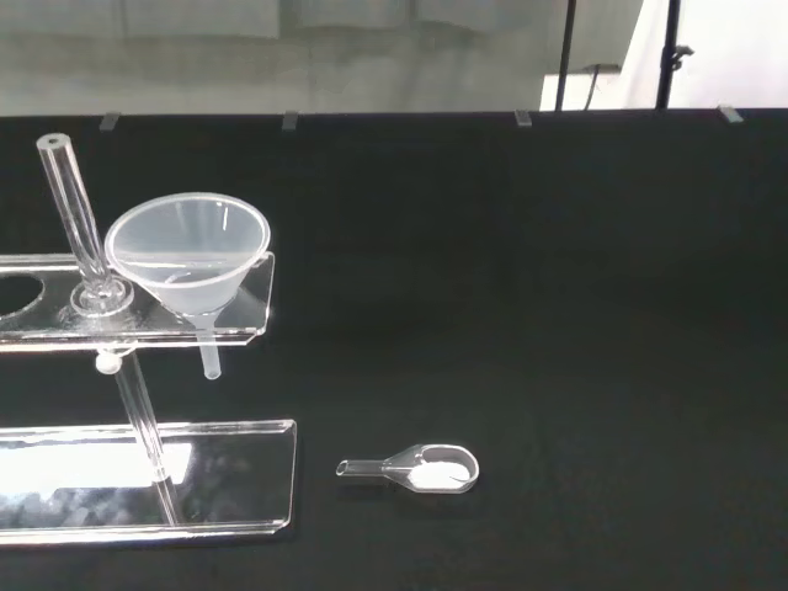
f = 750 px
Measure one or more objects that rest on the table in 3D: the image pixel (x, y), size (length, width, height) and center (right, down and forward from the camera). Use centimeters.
clear plastic scoop: [419, 468], [10.5, 2.9, 1.8], [1.1, 13.1, 56.4] cm

